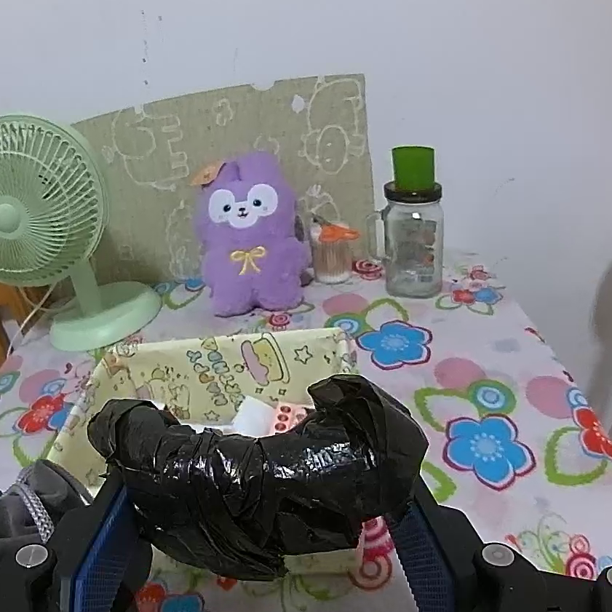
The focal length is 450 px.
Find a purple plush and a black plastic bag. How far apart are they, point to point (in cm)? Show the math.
Purple plush: pixel (245, 215), depth ≈ 55.7 cm
Black plastic bag: pixel (229, 505), depth ≈ 9.5 cm
Gap in the image plane ≈ 20.8 cm
Depth gap = 55.7 - 9.5 = 46.2 cm
Total distance = √(gap in the image plane² + depth gap²) = √(20.8² + 46.2²) = 50.7 cm
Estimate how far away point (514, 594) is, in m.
0.061
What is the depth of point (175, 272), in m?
0.718
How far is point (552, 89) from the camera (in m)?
0.497
